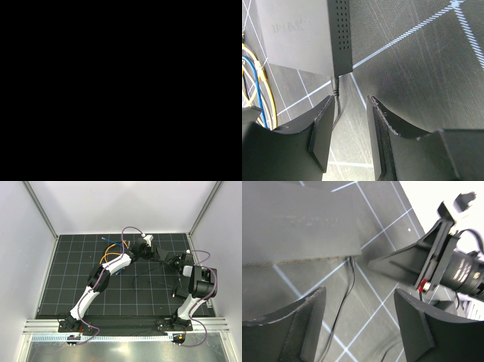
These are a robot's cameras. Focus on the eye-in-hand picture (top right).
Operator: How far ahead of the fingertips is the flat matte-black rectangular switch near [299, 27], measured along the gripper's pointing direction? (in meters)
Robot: 0.069 m
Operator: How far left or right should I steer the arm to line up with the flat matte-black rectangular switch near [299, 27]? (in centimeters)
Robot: left 5.4 cm
